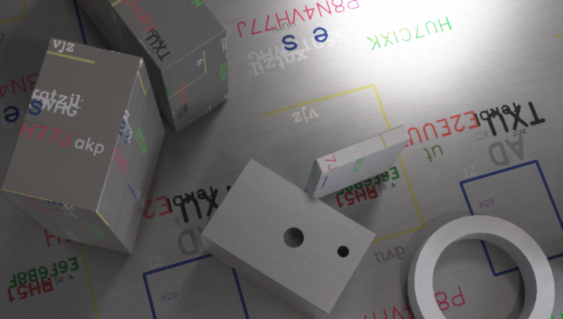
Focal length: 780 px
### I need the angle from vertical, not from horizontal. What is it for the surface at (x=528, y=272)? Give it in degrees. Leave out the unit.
0

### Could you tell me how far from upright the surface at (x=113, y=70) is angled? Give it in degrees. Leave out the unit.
90

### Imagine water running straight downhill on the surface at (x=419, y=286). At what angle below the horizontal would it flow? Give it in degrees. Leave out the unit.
0

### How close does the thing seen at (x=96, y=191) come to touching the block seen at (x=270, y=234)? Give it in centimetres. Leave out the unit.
5

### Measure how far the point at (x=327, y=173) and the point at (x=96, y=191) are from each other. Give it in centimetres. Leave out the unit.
16

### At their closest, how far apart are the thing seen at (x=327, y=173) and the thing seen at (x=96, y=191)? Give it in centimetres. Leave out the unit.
12

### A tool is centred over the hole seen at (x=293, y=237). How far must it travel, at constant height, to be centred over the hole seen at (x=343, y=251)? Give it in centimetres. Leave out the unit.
3

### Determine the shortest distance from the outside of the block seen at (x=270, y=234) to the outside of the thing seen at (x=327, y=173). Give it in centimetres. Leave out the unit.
1

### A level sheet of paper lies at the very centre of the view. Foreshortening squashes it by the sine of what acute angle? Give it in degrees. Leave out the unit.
74

